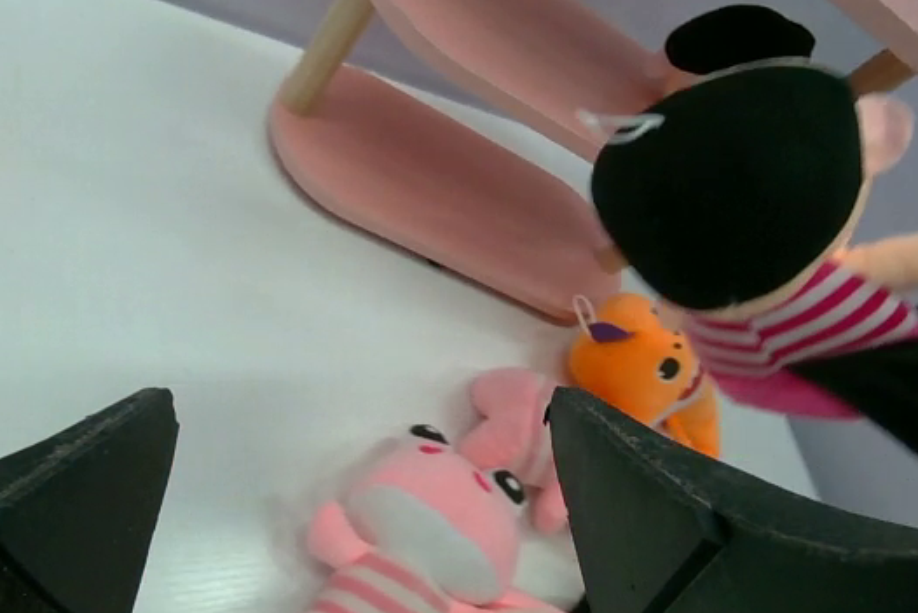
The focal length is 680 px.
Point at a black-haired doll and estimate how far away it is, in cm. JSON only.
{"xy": [730, 191], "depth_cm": 27.7}
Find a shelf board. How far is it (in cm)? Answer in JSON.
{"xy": [381, 158], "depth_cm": 61.5}
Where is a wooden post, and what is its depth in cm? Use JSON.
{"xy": [320, 61], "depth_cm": 54.2}
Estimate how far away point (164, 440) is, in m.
0.14
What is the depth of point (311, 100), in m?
0.57
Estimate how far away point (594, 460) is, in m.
0.12
